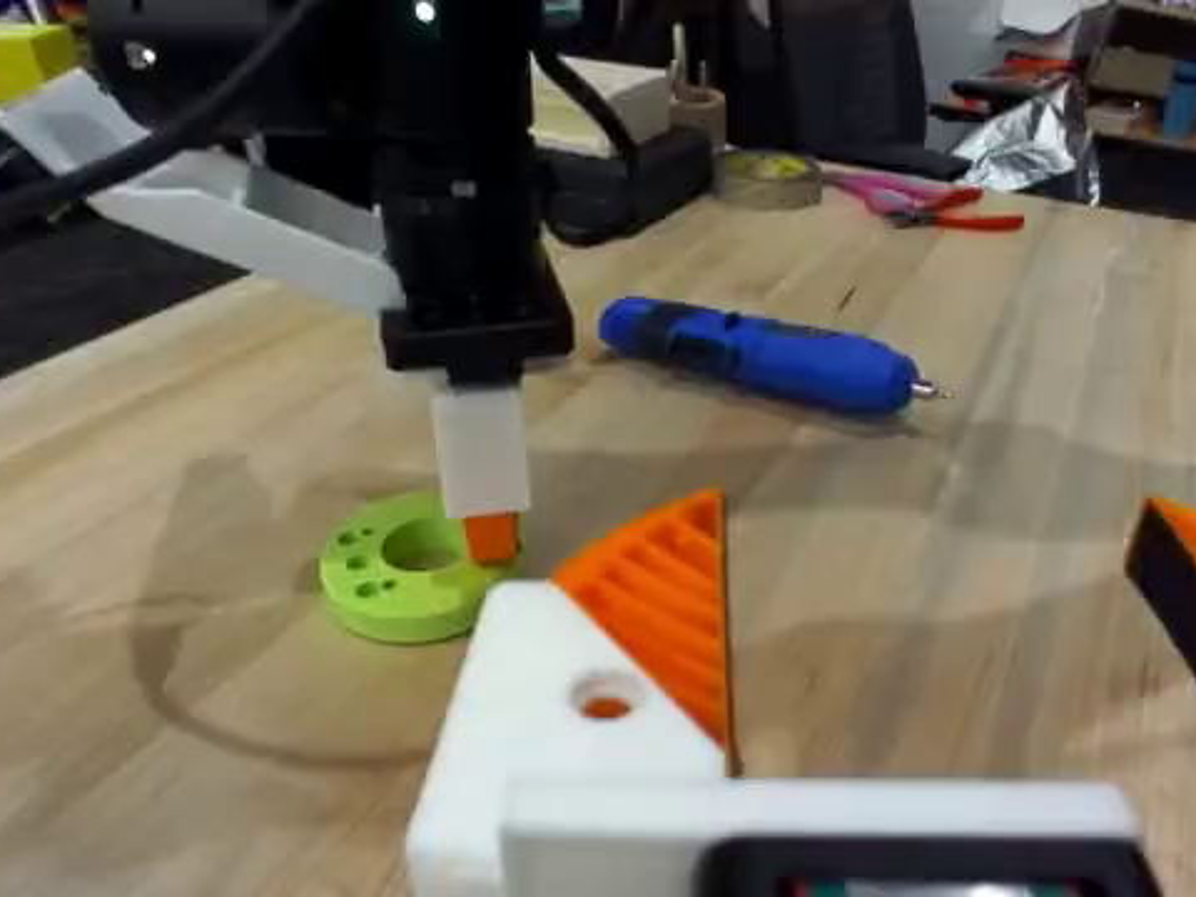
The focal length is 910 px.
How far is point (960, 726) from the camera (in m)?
0.357
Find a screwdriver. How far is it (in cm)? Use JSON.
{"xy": [763, 355], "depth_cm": 54.2}
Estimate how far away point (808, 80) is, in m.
1.494
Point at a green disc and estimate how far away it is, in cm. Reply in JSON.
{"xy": [407, 566], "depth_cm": 42.0}
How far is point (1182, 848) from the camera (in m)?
0.316
